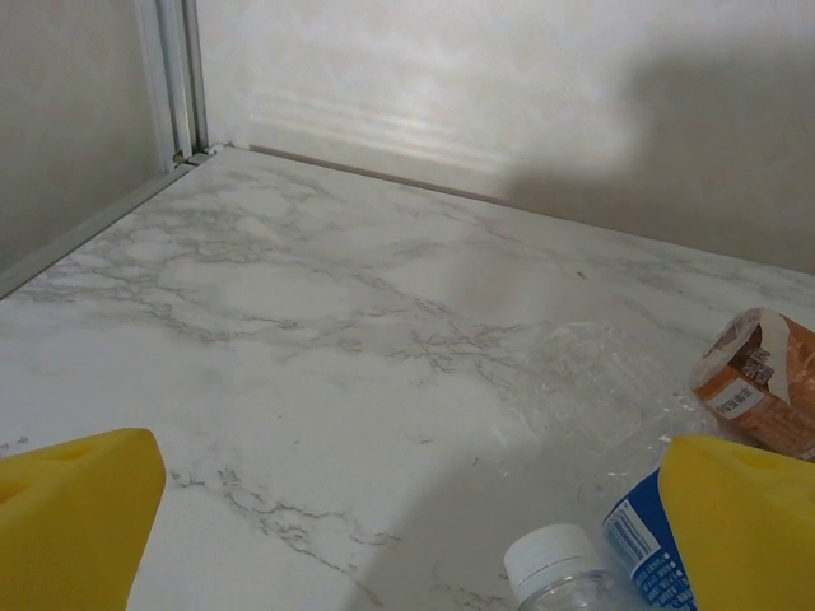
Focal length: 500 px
From where the picture was taken, the white cap at pixel [555, 553] is about 160mm away.
Measured along its longest side, the white cap at pixel [555, 553] is about 29mm.
